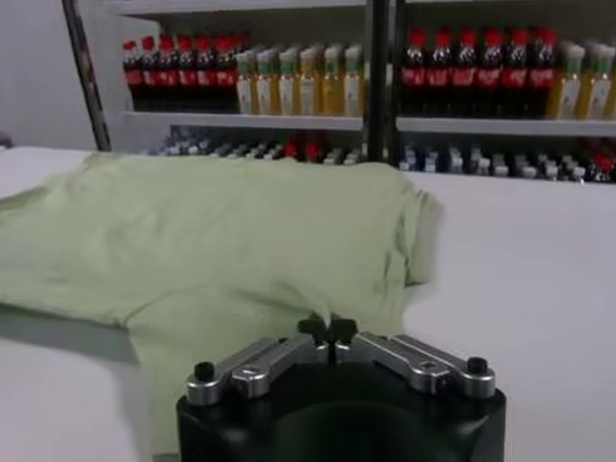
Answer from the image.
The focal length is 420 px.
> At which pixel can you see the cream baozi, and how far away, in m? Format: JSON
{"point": null, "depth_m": null}
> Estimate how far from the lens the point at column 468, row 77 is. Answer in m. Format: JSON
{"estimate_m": 1.194}
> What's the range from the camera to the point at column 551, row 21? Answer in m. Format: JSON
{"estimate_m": 1.320}
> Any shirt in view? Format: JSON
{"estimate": true}
